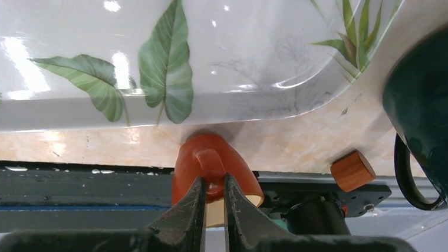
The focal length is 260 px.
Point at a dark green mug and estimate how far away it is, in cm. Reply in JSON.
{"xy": [439, 106], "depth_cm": 13.9}
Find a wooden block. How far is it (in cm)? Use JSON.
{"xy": [352, 170], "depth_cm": 23.4}
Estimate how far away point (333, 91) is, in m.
0.16
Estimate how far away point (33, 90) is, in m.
0.14
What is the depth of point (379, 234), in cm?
44.0
